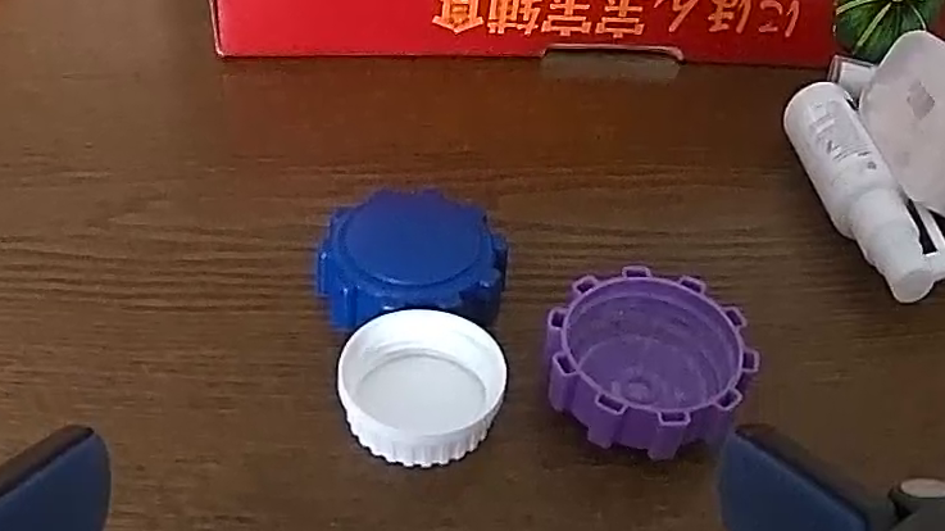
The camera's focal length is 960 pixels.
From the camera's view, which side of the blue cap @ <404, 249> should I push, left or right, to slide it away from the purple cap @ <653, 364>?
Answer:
right
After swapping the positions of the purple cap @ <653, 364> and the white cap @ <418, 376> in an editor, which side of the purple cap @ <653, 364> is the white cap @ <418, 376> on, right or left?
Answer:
right
